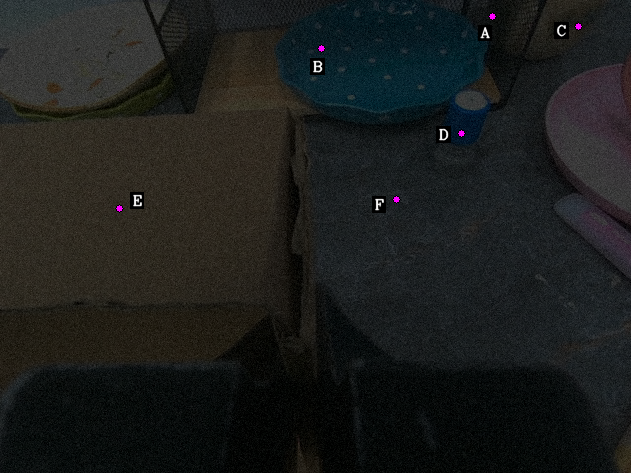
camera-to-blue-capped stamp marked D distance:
0.28 metres.
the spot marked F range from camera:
0.31 metres.
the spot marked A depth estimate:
0.39 metres.
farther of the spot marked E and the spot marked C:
The spot marked C.
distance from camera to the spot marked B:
0.39 metres.
